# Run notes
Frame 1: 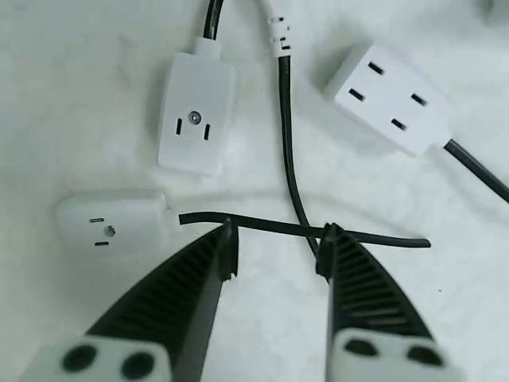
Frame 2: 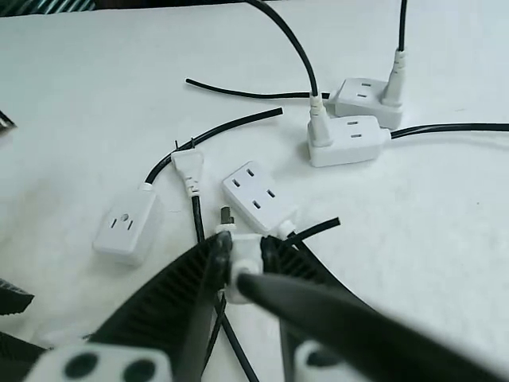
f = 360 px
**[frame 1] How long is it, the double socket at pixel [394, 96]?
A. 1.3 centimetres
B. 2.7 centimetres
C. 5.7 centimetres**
C

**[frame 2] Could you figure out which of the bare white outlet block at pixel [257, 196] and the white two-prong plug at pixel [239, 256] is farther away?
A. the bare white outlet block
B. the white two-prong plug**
A

